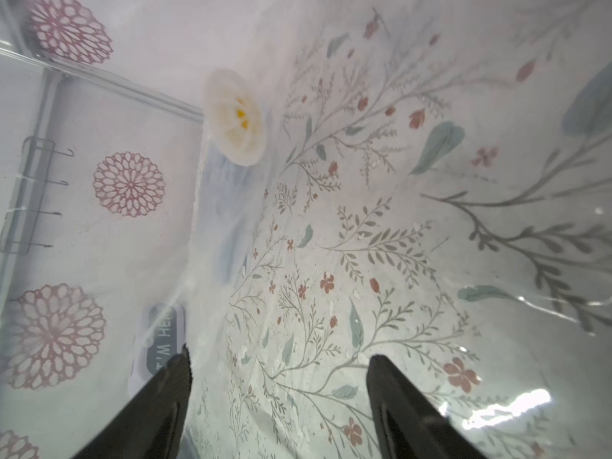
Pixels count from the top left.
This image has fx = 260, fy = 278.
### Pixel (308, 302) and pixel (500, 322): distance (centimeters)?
About 14 cm apart.

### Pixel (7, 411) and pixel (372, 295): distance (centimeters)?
About 80 cm apart.

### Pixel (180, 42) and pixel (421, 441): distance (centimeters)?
About 72 cm apart.

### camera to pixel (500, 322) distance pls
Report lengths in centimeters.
It's about 13 cm away.

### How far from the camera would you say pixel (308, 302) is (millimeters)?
Depth: 240 mm.

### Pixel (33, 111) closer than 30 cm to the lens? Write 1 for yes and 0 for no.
0

